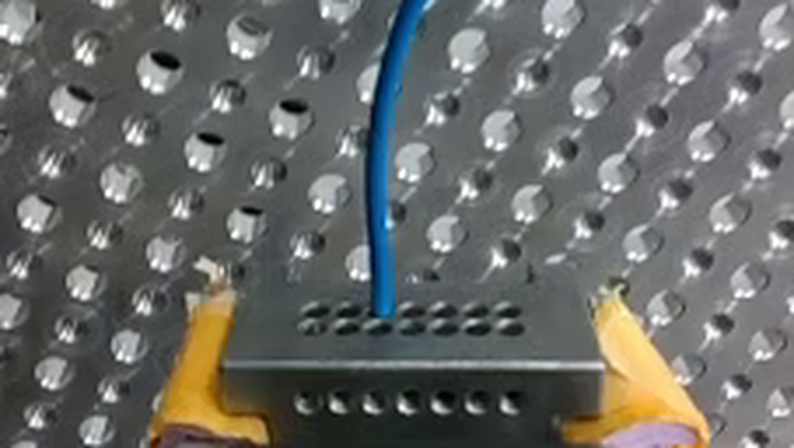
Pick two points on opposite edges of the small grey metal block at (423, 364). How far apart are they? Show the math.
Real size ~ 4.0 cm
Endpoints: (225, 364), (599, 364)
Apparent size = 599 - 225 = 374 px
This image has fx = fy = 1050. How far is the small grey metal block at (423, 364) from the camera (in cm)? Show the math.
Depth = focal length * real size / apparent size = 1050 * 4.0 / 374 = 11.2 cm
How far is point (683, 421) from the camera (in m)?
0.116
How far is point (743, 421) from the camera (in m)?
0.268
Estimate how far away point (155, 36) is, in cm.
21.1
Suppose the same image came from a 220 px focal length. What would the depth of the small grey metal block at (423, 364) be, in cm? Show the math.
Depth = focal length * real size / apparent size = 220 * 4.0 / 374 = 2.4 cm
